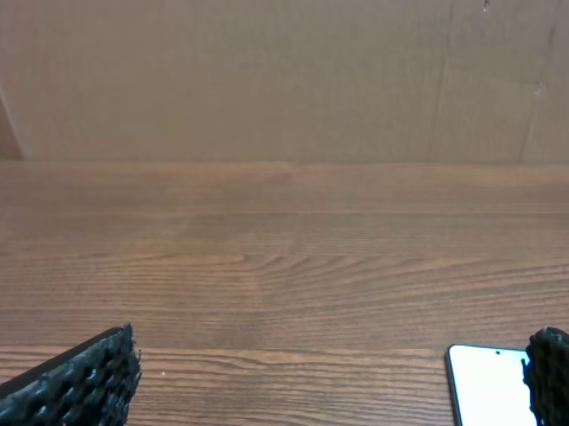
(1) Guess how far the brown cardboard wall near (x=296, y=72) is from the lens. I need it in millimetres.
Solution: 562 mm
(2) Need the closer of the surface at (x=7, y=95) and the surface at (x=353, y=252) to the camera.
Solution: The surface at (x=353, y=252)
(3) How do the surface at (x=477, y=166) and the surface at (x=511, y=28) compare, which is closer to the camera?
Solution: The surface at (x=511, y=28)
